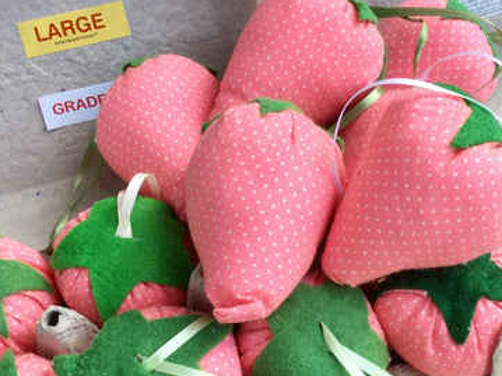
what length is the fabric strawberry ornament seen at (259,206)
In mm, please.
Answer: 66
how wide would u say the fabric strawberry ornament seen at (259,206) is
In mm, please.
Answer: 43
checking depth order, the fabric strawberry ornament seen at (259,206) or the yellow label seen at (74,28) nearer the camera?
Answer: fabric strawberry ornament
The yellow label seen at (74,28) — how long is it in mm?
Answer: 42
